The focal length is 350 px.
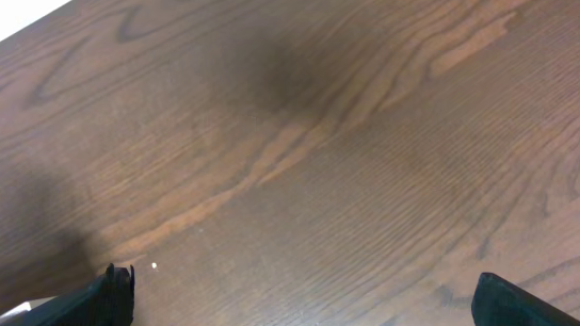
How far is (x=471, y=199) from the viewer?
338 mm

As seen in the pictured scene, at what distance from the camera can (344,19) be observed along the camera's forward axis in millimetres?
408

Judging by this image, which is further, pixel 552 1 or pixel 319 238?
pixel 552 1

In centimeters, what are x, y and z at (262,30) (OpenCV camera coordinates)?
(-3.2, -15.9, 41.9)

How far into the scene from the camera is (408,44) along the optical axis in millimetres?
390

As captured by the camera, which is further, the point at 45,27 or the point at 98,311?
the point at 45,27

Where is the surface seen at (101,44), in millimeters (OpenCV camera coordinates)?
(-236, -149, 444)

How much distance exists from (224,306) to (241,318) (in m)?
0.021

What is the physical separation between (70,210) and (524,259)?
477 millimetres

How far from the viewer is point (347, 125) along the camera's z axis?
1.230 ft

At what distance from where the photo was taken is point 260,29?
1.376 ft

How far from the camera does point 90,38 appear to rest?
0.449 metres

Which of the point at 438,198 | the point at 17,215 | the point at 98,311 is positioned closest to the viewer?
the point at 98,311

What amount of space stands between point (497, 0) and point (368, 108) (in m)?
0.198

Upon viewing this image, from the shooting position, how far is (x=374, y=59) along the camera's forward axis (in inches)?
15.37

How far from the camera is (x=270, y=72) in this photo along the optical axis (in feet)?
1.323

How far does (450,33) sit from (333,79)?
5.61 inches

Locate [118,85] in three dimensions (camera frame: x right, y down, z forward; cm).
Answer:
(-20.6, -9.3, 42.6)

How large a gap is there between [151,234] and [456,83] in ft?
1.206

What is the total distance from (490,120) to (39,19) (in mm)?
570

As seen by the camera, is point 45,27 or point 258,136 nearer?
point 258,136

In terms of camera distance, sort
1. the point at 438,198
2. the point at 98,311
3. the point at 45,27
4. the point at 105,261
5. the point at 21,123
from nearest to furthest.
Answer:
the point at 98,311
the point at 438,198
the point at 105,261
the point at 21,123
the point at 45,27

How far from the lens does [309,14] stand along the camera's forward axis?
0.416 meters
